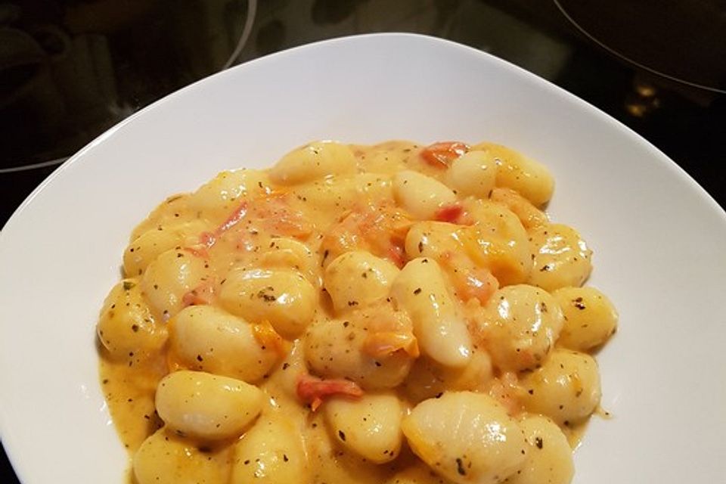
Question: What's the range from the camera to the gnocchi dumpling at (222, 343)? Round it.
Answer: 0.35 metres.

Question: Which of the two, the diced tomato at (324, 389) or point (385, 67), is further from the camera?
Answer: Point (385, 67).

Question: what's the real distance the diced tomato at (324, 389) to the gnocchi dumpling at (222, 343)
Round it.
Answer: 0.03 metres.

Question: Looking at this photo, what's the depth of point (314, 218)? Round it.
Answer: 0.41 metres.

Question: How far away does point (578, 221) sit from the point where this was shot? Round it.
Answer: 0.42 metres.

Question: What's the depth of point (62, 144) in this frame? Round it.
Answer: 0.46 metres.

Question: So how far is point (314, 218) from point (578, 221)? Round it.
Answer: 0.09 metres.

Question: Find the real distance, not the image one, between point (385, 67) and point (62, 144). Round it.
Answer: 0.13 metres.

